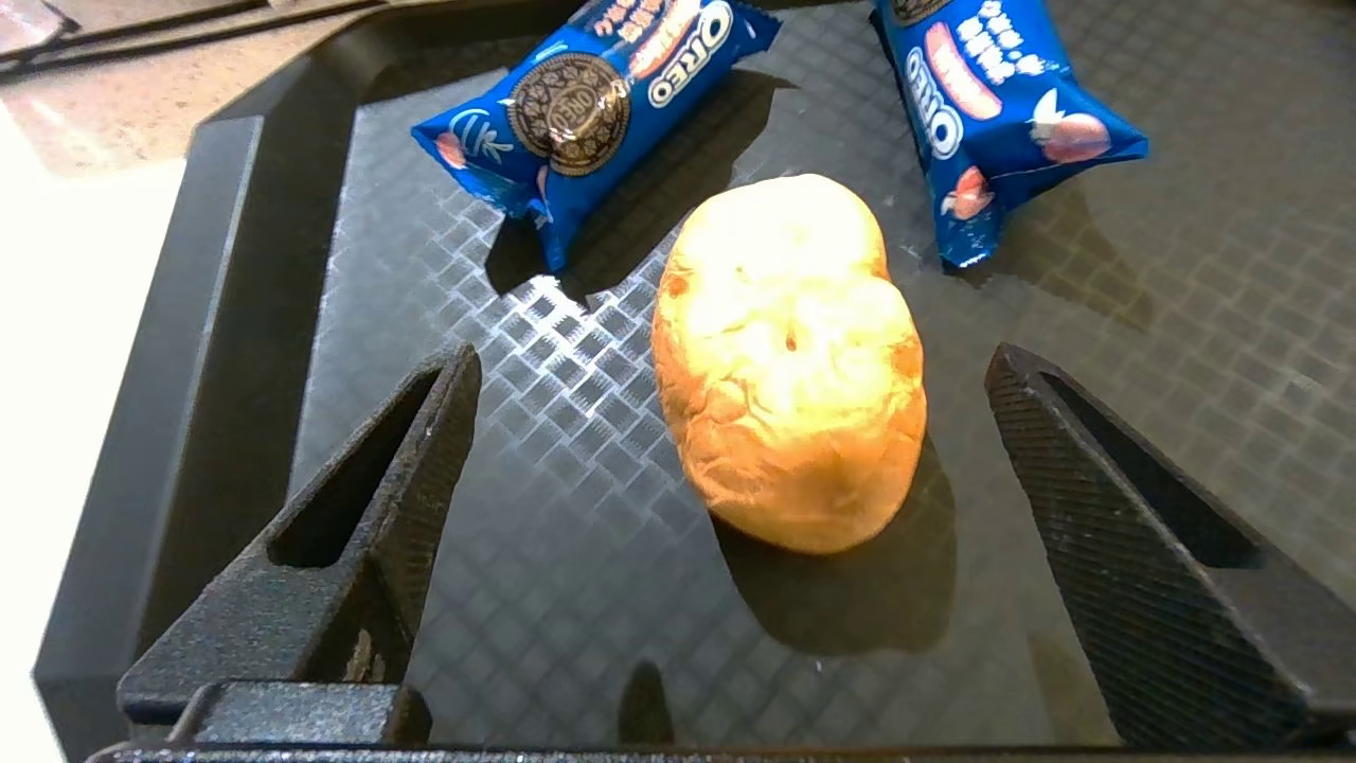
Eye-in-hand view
Input: Compare the bread roll with the black tray: which one is closer to the camera?
Output: the bread roll
Input: From the image, estimate how long the bread roll really is.
Output: 3.4 inches
Input: Looking at the picture, what's the actual width of the bread roll?
Output: 2.3 inches
